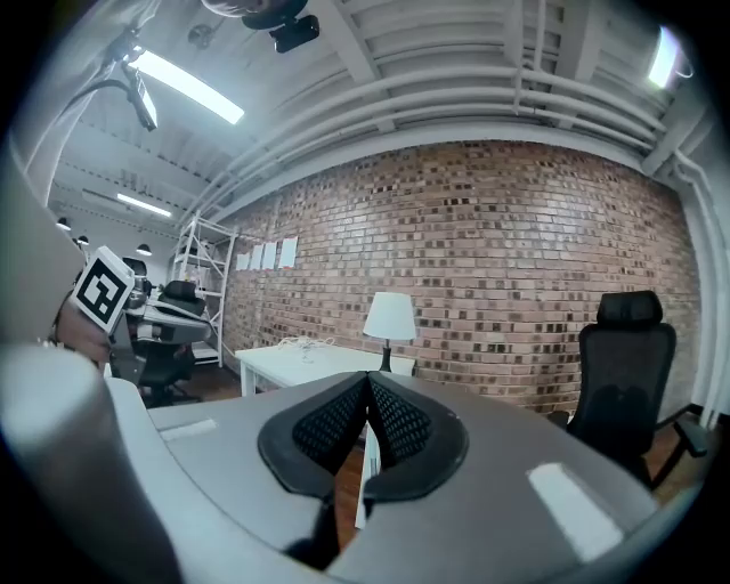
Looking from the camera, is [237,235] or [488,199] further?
[237,235]

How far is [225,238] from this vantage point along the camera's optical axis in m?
2.123

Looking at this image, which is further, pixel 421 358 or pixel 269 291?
pixel 269 291

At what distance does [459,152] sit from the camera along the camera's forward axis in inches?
39.54

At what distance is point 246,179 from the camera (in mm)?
1732

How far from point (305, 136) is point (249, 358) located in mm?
1815

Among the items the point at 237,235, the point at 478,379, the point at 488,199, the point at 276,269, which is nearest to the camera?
the point at 478,379

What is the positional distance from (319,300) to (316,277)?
0.190 meters

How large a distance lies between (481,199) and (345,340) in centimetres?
133.7

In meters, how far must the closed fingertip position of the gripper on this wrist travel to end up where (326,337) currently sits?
1.210

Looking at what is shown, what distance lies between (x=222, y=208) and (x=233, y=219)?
853mm

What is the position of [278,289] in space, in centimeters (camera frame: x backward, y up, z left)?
(-151.3, -0.4, 84.6)

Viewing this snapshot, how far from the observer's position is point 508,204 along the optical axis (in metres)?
0.848

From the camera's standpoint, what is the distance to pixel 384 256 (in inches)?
44.77

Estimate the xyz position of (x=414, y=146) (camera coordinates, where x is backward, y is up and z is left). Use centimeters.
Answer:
(-115.3, 117.9, -38.4)

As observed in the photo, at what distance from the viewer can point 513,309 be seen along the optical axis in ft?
2.590

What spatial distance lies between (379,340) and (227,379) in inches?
79.06

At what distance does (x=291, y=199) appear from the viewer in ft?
5.394

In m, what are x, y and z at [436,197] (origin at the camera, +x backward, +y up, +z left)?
(-1.042, 0.619, -0.463)

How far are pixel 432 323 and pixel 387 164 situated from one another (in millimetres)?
1276

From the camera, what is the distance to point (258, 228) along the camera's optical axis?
1.831 metres

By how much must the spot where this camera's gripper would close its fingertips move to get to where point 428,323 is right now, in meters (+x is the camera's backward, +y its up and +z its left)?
(-0.870, -0.154, -0.364)

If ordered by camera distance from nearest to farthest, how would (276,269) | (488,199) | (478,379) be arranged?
1. (478,379)
2. (488,199)
3. (276,269)

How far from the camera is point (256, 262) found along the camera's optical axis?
1732 mm

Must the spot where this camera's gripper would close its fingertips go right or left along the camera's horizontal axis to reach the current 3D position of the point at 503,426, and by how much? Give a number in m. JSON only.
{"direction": "right", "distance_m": 0.058}

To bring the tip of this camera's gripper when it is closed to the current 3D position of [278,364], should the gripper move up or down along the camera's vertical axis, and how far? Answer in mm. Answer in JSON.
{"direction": "down", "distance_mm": 302}

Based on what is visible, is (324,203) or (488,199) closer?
(488,199)
